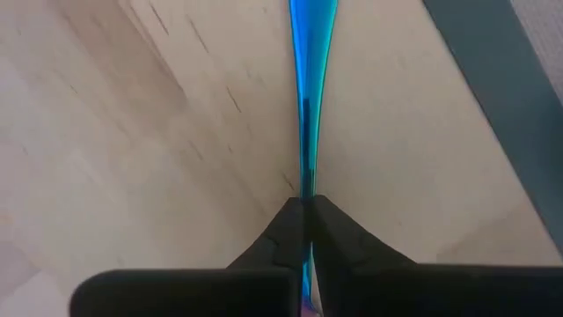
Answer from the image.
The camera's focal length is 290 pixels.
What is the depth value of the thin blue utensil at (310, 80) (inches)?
Roughly 3.9 in.

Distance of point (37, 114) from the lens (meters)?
The depth is 0.108 m.

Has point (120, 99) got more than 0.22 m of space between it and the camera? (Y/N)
N.

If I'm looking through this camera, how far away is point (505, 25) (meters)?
0.100 m from the camera.

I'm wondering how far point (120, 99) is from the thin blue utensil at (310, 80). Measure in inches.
Roughly 2.8 in.

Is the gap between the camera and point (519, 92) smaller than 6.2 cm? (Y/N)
N.

